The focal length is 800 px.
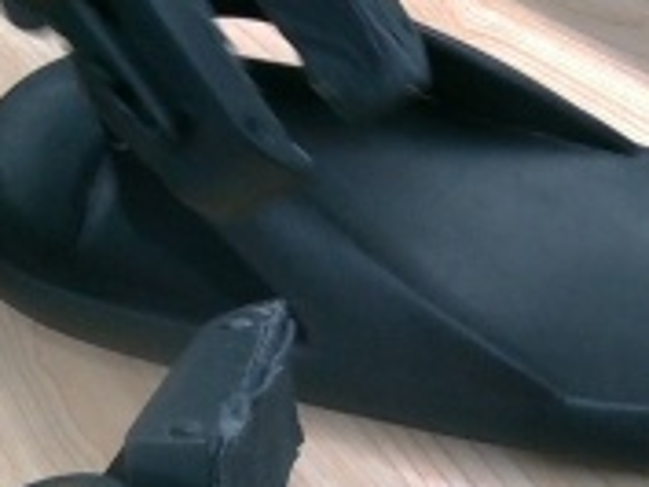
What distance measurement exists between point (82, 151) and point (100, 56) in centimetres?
11.9

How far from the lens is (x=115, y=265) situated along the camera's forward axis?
0.753ft

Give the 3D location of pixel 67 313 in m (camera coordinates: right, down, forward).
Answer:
(-0.072, 0.020, 0.234)

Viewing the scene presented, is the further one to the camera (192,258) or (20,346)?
(20,346)

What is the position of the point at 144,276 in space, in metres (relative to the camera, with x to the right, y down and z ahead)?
(-0.048, 0.010, 0.226)

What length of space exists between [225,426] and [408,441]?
5.48 inches

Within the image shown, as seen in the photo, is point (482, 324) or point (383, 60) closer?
point (383, 60)

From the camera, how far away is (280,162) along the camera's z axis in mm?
128

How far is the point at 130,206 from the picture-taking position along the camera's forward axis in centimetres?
23.7

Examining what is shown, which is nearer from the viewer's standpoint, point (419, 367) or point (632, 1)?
point (419, 367)

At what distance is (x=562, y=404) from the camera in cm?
17.4

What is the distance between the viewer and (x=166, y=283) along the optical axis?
0.731ft

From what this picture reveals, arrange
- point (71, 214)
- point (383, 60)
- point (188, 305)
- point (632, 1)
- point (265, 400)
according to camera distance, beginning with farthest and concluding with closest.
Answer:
point (632, 1) → point (71, 214) → point (188, 305) → point (383, 60) → point (265, 400)

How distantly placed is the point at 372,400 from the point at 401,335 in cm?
2.0

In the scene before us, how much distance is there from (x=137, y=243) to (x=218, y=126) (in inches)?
4.10

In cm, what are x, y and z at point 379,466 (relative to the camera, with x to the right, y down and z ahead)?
(1.4, 5.8, 20.1)

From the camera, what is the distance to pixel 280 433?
0.089 m

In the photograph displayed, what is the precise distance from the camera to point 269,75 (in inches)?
10.35

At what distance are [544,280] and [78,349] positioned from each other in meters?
0.141

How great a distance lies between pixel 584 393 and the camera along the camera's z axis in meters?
0.173

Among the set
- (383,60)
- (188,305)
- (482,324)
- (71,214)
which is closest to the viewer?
(383,60)

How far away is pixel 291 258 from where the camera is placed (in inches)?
7.89

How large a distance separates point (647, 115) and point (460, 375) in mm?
127
